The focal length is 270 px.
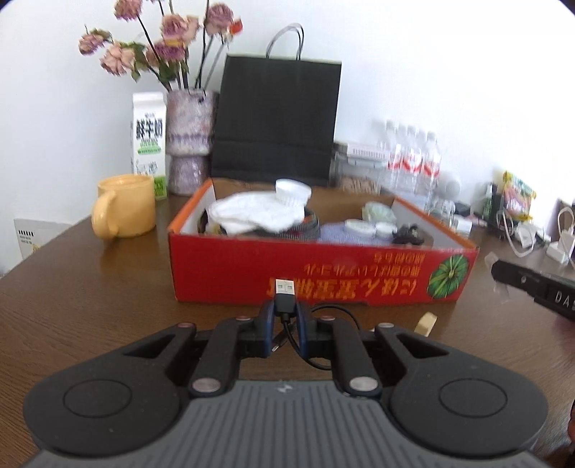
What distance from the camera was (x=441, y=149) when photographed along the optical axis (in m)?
0.647

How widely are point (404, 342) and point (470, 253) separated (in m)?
0.236

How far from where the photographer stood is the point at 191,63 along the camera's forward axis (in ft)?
1.763

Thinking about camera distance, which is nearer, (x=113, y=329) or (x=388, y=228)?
(x=113, y=329)

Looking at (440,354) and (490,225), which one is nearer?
(440,354)

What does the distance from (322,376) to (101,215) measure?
0.313 m

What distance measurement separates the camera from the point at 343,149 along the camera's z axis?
0.519 meters

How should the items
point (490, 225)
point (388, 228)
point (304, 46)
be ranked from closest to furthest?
point (388, 228)
point (304, 46)
point (490, 225)

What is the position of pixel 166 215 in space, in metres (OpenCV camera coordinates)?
(-0.220, -0.047, 0.458)

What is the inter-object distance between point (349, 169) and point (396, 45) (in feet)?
1.320

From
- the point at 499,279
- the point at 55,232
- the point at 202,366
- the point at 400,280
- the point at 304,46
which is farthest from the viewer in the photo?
the point at 55,232

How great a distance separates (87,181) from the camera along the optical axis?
65.9 centimetres

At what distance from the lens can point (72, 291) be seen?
0.218m

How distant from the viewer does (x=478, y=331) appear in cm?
22.9

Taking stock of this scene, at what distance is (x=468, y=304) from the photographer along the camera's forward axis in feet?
0.914

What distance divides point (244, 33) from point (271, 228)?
1.929 feet

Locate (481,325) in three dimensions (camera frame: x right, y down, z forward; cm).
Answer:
(22.5, 9.8, 23.7)

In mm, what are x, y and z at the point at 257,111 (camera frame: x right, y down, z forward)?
(-61, -270, 517)

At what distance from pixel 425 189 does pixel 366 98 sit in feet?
0.936

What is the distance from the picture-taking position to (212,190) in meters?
0.407

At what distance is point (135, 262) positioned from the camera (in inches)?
11.59

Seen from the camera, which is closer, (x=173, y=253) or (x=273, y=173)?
(x=173, y=253)
